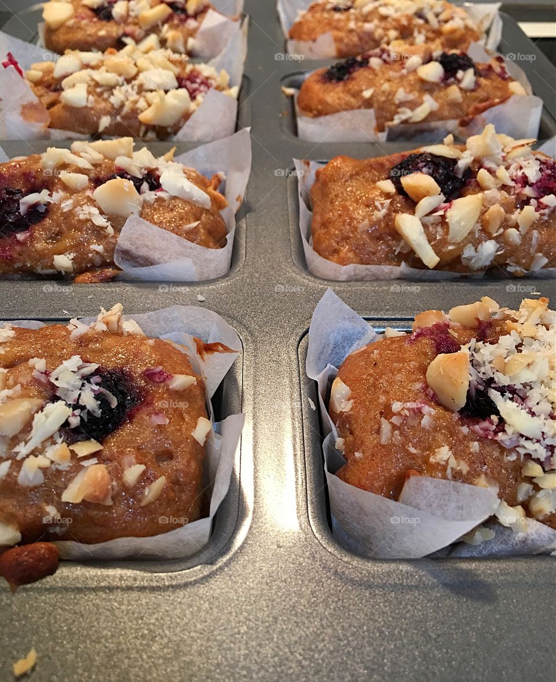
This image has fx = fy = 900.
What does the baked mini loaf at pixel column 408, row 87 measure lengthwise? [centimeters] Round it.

about 8 centimeters

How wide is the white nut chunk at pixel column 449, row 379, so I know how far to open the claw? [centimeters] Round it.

about 1 centimeter

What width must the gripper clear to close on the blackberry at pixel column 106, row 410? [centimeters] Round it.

about 2 centimeters

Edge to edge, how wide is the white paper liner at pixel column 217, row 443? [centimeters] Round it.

about 7 centimeters

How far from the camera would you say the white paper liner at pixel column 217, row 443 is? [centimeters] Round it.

about 23 centimeters

